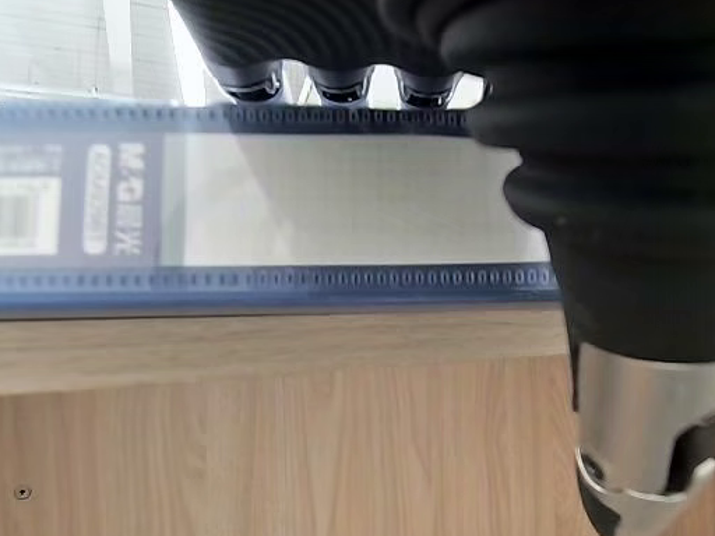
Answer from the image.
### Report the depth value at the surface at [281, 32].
8.3 centimeters.

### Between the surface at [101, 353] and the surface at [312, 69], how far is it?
9.0 centimeters.

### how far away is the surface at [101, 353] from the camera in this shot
11.9 centimeters.

